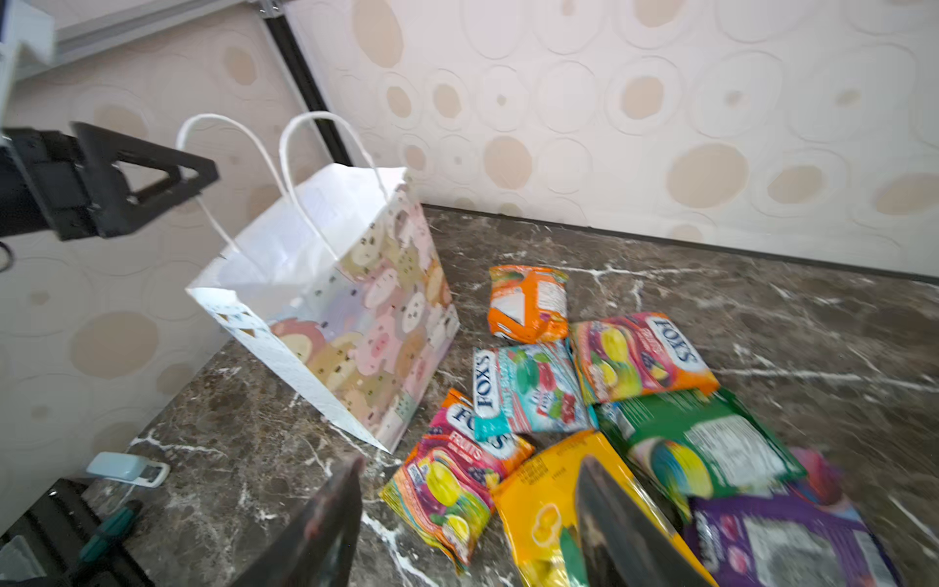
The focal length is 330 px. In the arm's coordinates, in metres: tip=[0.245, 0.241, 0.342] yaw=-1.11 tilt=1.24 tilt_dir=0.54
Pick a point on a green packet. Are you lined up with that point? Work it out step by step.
Green packet: at (689, 437)
Spot straight below the gripper: (535, 582)
Error right in the image ≈ 0.175 m
Error up in the image ≈ 0.102 m
Image right, in the arm's axes = (cos(yaw), sin(yaw)) = (cos(-1.11), sin(-1.11)) = (0.445, -0.896)
Image up, in the arm's axes = (-sin(yaw), cos(yaw)) = (0.896, 0.445)
Move = error right × image right + error up × image up = 0.175 × (0.445, -0.896) + 0.102 × (0.896, 0.445) = (0.169, -0.111) m
Goal = tip + move = (0.245, 0.241) + (0.169, -0.111) = (0.414, 0.130) m
Distance to move = √(0.169² + (-0.111)²) = 0.202 m
Lined up (within 0.02 m)? 0.202 ≥ 0.02, so no
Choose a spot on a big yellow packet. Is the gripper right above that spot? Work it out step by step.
Big yellow packet: at (533, 496)
Spot straight below the gripper: (535, 582)
Error right in the image ≈ 0.010 m
Error up in the image ≈ 0.059 m
Image right, in the arm's axes = (cos(yaw), sin(yaw)) = (cos(-1.11), sin(-1.11)) = (0.445, -0.896)
Image up, in the arm's axes = (-sin(yaw), cos(yaw)) = (0.896, 0.445)
Move = error right × image right + error up × image up = 0.010 × (0.445, -0.896) + 0.059 × (0.896, 0.445) = (0.057, 0.017) m
Goal = tip + move = (0.245, 0.241) + (0.057, 0.017) = (0.302, 0.258) m
Distance to move = √(0.057² + 0.017²) = 0.059 m
Lined up (within 0.02 m)? 0.059 ≥ 0.02, so no
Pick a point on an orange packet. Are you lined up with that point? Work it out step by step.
Orange packet: at (529, 296)
Spot straight below the gripper: (535, 582)
Error right in the image ≈ 0.039 m
Error up in the image ≈ 0.311 m
Image right, in the arm's axes = (cos(yaw), sin(yaw)) = (cos(-1.11), sin(-1.11)) = (0.445, -0.896)
Image up, in the arm's axes = (-sin(yaw), cos(yaw)) = (0.896, 0.445)
Move = error right × image right + error up × image up = 0.039 × (0.445, -0.896) + 0.311 × (0.896, 0.445) = (0.296, 0.103) m
Goal = tip + move = (0.245, 0.241) + (0.296, 0.103) = (0.541, 0.344) m
Distance to move = √(0.296² + 0.103²) = 0.313 m
Lined up (within 0.02 m)? 0.313 ≥ 0.02, so no
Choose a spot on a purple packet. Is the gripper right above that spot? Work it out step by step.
Purple packet: at (787, 536)
Spot straight below the gripper: (535, 582)
Error right in the image ≈ 0.227 m
Error up in the image ≈ 0.023 m
Image right, in the arm's axes = (cos(yaw), sin(yaw)) = (cos(-1.11), sin(-1.11)) = (0.445, -0.896)
Image up, in the arm's axes = (-sin(yaw), cos(yaw)) = (0.896, 0.445)
Move = error right × image right + error up × image up = 0.227 × (0.445, -0.896) + 0.023 × (0.896, 0.445) = (0.122, -0.193) m
Goal = tip + move = (0.245, 0.241) + (0.122, -0.193) = (0.367, 0.048) m
Distance to move = √(0.122² + (-0.193)²) = 0.228 m
Lined up (within 0.02 m)? 0.228 ≥ 0.02, so no
